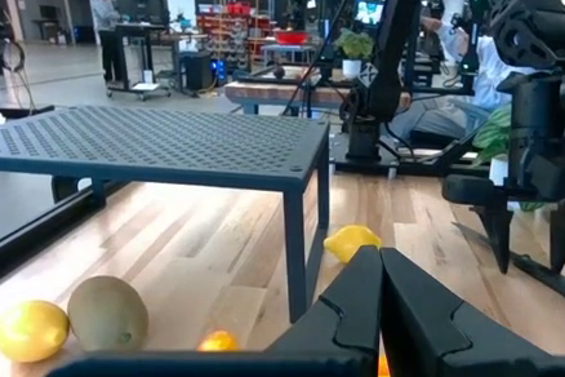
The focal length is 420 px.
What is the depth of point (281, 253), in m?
0.53
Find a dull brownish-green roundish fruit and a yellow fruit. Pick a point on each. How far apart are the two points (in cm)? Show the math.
Dull brownish-green roundish fruit: at (105, 306), depth ≈ 34.7 cm
Yellow fruit: at (34, 326), depth ≈ 32.7 cm
Difference across the image ≈ 4.7 cm
Depth difference = 34.7 - 32.7 = 2.0 cm
Distance = √(difference across the image² + depth difference²) = √(4.7² + 2.0²) = 5.1 cm
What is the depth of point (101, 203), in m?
0.65
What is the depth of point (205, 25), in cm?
431.9
